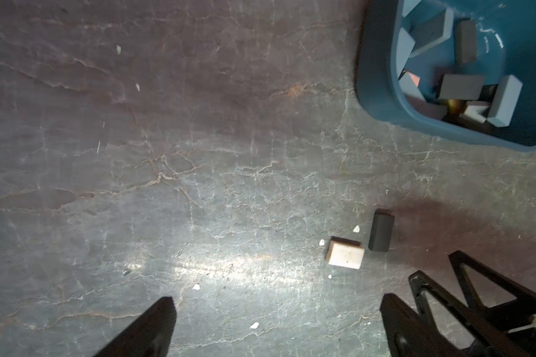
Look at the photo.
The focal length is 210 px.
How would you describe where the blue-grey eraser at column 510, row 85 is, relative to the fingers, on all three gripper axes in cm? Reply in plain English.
25.0 cm to the right, 7.7 cm up and 18.5 cm forward, gripper frame.
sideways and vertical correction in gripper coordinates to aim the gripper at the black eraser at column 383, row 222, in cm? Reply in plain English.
To center the black eraser at column 383, row 222 on the tool axis, the gripper moves 13.0 cm to the right and 6.6 cm down.
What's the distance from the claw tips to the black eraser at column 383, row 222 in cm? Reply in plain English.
About 21.0 cm from the black eraser at column 383, row 222.
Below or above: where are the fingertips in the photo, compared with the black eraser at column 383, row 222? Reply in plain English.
In the photo, the fingertips are below the black eraser at column 383, row 222.
